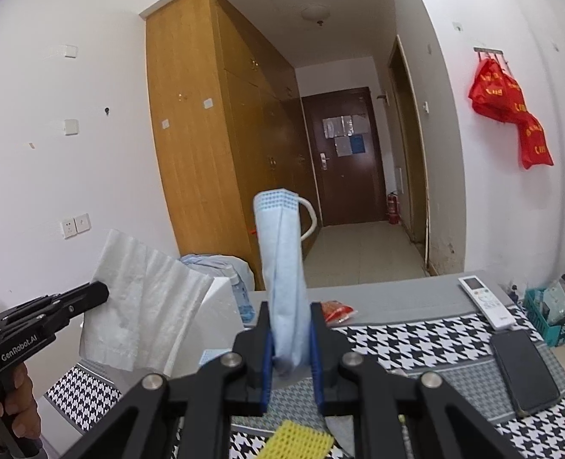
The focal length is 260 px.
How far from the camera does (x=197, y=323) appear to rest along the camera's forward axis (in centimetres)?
27.8

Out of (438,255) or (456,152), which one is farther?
(438,255)

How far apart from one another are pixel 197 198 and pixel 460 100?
164.6 cm

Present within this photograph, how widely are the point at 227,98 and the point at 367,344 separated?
5.154 feet

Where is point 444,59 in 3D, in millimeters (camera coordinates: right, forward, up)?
(800, 907, 872)

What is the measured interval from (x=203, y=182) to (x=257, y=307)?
120.3 cm

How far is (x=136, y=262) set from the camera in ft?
0.66

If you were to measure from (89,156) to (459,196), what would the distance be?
6.678 ft

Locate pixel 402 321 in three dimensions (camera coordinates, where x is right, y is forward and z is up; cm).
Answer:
(21.9, 41.8, -16.5)

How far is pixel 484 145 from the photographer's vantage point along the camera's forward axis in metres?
0.97

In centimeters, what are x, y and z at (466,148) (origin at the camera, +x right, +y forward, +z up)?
(90.4, 101.3, 41.4)

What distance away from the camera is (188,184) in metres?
1.63

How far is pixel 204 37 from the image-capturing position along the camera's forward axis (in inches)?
51.33

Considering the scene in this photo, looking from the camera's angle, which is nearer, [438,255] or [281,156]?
[438,255]

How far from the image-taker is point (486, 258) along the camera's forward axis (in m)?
1.11

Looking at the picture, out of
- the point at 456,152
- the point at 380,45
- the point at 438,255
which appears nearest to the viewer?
the point at 456,152

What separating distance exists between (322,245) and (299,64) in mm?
2696

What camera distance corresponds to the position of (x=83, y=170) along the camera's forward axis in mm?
1071

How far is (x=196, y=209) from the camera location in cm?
166.5

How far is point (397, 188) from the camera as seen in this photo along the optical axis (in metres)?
3.48

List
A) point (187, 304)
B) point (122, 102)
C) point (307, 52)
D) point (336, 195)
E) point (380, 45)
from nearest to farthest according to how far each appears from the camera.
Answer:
1. point (187, 304)
2. point (122, 102)
3. point (380, 45)
4. point (307, 52)
5. point (336, 195)

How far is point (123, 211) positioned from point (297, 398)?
4.774 ft

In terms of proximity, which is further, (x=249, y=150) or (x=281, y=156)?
(x=281, y=156)
